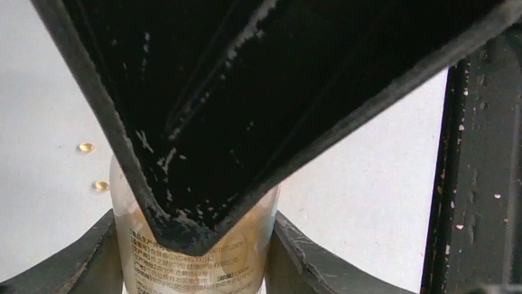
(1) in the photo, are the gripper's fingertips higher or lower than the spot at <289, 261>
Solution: higher
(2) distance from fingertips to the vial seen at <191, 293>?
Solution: 1.7 in
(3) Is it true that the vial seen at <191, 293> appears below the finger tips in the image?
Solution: yes
